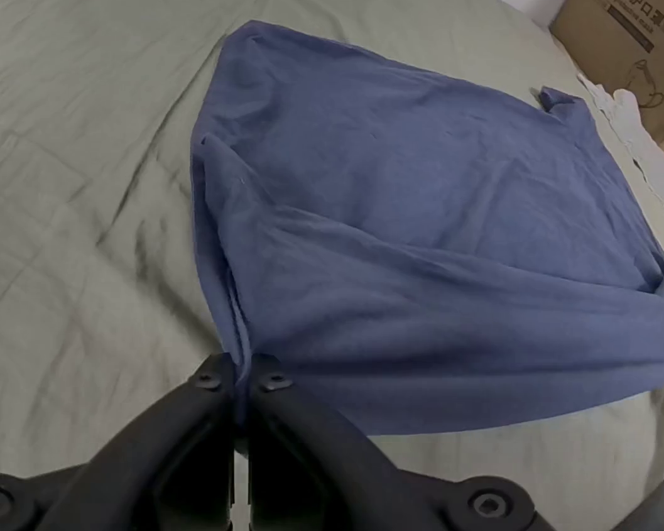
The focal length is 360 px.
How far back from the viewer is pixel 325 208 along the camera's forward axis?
0.743 feet

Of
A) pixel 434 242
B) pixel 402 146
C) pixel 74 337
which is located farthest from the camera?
pixel 402 146

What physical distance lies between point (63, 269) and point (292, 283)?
126mm

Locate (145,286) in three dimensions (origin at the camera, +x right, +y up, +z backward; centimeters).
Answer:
(-9.7, -1.4, -17.1)

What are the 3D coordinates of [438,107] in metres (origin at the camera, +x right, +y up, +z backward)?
(0.114, 0.151, -0.330)

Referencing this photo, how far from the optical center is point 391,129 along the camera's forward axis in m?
0.287

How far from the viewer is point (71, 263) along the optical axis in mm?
158

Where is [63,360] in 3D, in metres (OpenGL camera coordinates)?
(-0.127, -0.054, -0.139)

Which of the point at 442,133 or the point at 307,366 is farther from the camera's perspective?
the point at 442,133

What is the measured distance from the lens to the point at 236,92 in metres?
0.247

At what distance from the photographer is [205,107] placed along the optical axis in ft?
0.759

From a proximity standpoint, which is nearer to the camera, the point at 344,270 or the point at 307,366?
the point at 307,366

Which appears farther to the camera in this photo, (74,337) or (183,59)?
(183,59)

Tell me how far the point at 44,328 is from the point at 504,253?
0.313 m

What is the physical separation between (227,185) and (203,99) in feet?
0.336

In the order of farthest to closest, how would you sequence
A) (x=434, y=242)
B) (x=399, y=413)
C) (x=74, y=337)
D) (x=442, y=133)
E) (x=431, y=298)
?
1. (x=442, y=133)
2. (x=434, y=242)
3. (x=431, y=298)
4. (x=399, y=413)
5. (x=74, y=337)

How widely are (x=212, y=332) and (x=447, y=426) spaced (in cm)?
14.7

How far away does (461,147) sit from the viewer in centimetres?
31.2

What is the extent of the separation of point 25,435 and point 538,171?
47.2 cm

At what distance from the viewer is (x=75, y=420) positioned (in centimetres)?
13.1

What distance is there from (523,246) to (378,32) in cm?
30.9

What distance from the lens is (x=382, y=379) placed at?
188 mm

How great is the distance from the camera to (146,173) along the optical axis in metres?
0.197
